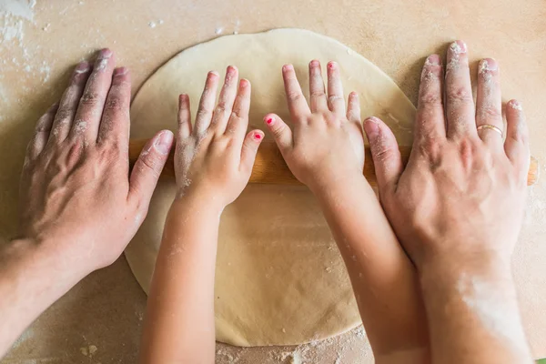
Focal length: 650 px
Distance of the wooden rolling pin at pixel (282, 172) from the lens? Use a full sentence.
Along the camera's viewing axis, the wooden rolling pin at pixel (282, 172) is 54.6 centimeters out.
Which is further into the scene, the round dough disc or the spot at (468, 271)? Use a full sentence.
Comparing the round dough disc with the spot at (468, 271), the object at greater depth is the round dough disc.
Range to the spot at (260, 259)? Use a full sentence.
The camera sees the spot at (260, 259) at a depth of 56.6 centimeters.
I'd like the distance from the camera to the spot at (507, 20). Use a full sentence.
The distance from the camera to the spot at (507, 20) is 61.1 centimeters.
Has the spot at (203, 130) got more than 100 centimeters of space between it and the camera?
No
